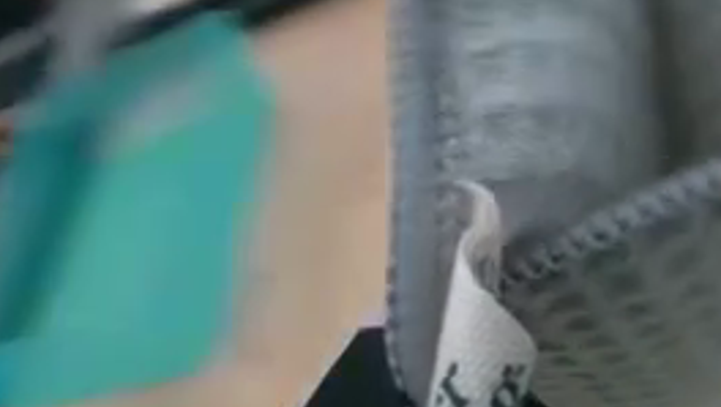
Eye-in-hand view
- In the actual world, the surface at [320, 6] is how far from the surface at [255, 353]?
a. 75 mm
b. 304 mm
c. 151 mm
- b
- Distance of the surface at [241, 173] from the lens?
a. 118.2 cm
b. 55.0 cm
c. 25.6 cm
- b
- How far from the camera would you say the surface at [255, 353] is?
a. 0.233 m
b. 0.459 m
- b
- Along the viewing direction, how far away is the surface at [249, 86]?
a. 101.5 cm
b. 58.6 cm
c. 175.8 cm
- b
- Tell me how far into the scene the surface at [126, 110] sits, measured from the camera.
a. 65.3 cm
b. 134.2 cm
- a
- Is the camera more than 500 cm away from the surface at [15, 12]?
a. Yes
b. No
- b
